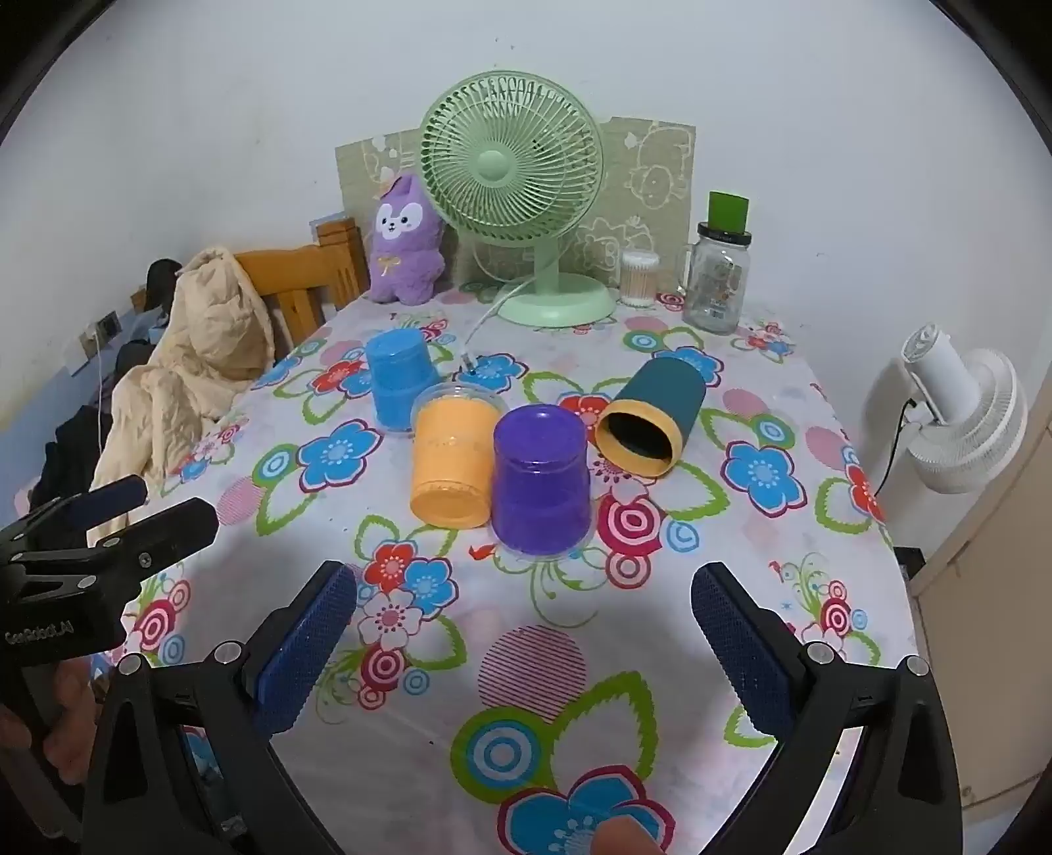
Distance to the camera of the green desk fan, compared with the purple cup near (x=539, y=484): farther.
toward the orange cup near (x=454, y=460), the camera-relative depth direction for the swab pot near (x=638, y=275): closer
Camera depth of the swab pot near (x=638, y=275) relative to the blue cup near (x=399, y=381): farther.
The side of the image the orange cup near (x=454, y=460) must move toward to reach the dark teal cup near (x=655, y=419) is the right.
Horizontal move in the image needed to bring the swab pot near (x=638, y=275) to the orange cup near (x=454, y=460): left.
